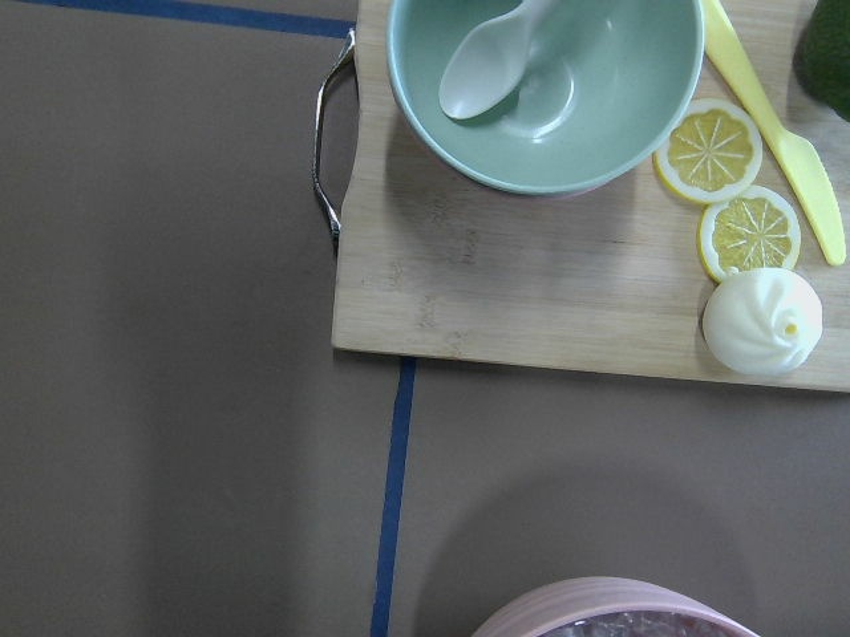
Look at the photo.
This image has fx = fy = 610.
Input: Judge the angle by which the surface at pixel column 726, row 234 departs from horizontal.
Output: ~3 deg
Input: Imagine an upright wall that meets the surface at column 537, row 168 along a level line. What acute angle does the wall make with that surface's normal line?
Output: ~58 deg
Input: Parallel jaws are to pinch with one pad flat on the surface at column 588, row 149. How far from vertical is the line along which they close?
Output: ~57 deg
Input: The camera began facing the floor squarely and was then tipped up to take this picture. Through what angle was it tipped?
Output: ~2 deg
